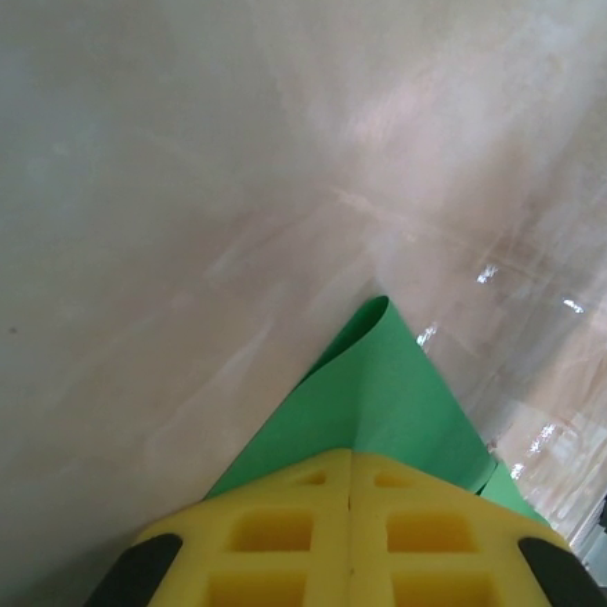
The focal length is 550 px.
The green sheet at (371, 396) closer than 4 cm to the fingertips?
Yes

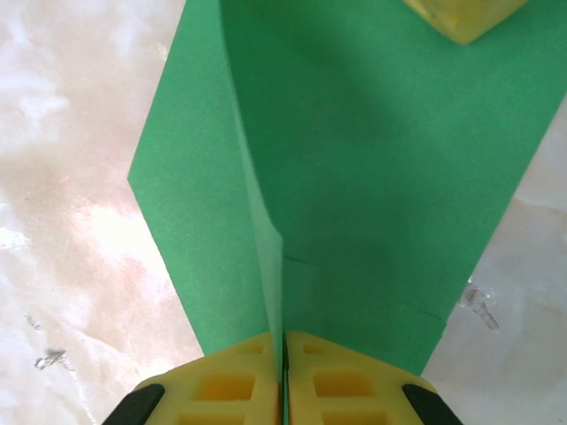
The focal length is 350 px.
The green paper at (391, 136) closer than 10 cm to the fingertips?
Yes

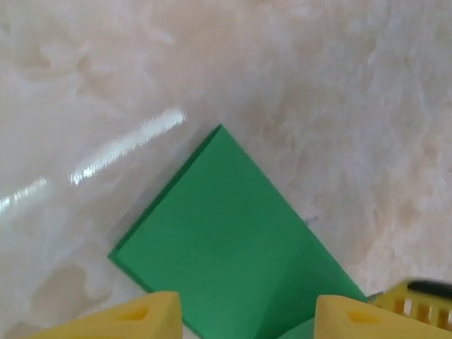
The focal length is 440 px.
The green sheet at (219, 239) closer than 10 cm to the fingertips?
No

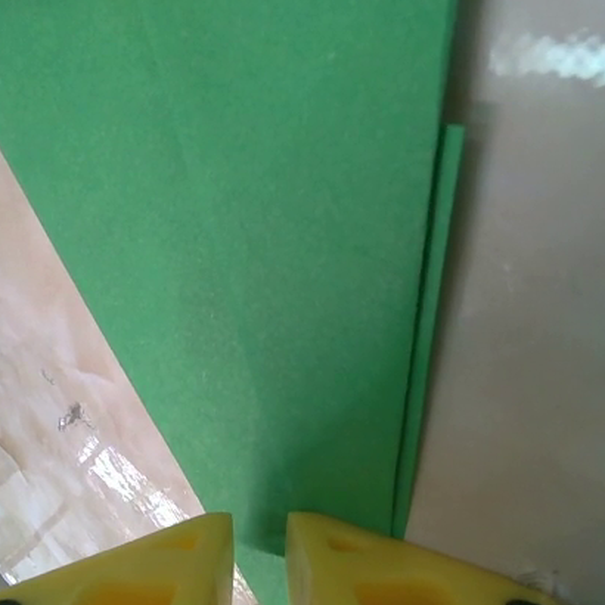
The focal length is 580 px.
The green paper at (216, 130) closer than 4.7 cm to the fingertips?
No

